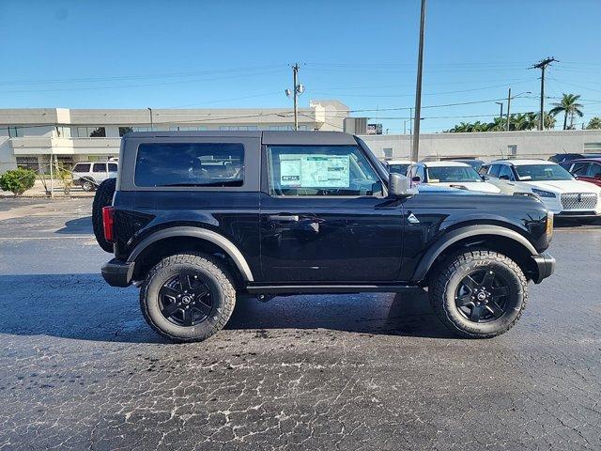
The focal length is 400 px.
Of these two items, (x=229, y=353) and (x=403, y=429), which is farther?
(x=229, y=353)

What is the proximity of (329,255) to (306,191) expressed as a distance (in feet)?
2.07

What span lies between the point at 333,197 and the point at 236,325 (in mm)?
1739

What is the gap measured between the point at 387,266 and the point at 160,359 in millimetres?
2212

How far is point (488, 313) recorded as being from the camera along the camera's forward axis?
3.82 m

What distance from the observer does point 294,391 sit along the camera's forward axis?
2.96 meters

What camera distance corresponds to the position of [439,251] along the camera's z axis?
3.66m

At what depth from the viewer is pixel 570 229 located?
9820mm

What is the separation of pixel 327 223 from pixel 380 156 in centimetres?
3443

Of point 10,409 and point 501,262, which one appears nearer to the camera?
point 10,409

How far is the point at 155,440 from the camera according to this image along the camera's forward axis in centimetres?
245

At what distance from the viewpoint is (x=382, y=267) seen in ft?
12.4

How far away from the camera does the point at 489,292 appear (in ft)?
12.4

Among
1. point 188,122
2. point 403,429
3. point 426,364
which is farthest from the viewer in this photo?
point 188,122

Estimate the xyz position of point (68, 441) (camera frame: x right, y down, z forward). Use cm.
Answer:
(-143, 132, 245)

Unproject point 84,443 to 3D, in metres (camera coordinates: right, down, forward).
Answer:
(-1.31, 1.33, 2.42)

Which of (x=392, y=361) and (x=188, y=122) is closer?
(x=392, y=361)

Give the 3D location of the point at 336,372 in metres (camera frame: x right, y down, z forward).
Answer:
(0.29, 1.19, 3.22)

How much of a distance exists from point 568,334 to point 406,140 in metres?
35.8

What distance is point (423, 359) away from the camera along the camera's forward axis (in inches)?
135

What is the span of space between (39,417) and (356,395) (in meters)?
2.17

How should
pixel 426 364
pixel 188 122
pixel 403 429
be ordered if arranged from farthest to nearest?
pixel 188 122 > pixel 426 364 > pixel 403 429

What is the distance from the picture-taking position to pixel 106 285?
222 inches
